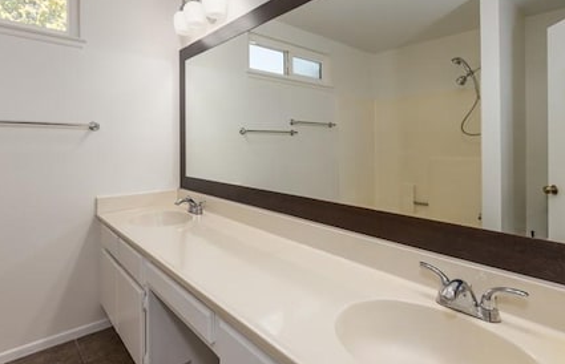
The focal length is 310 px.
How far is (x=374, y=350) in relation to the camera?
3.03 ft

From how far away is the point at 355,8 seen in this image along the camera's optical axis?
48.2 inches

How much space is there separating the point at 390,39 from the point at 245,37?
0.84m

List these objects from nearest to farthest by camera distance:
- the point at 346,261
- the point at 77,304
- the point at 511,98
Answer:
the point at 511,98, the point at 346,261, the point at 77,304

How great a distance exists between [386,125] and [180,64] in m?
1.66

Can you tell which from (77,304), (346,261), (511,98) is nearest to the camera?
(511,98)

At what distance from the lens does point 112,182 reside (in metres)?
1.98

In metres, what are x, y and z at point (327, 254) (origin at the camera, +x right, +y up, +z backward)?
(0.17, -0.28, -1.33)

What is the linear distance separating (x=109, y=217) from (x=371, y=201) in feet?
5.15

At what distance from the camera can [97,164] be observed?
1.90 metres

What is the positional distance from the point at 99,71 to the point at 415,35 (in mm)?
1833

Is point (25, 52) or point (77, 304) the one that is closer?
point (25, 52)

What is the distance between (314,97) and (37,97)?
5.25ft

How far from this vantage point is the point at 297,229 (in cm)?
145

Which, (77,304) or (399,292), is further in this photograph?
(77,304)

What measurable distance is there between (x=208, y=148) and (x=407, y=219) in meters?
1.37

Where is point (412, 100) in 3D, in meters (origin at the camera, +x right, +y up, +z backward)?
(0.45, 0.30, -1.13)

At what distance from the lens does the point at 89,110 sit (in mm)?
1821

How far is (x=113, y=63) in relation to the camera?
1885 mm

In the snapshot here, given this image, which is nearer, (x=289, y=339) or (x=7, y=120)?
(x=289, y=339)

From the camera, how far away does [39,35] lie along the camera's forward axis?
5.20ft

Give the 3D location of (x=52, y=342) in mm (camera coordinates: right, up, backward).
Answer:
(-1411, -966, -1840)

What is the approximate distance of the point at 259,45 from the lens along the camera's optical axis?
1.61 metres
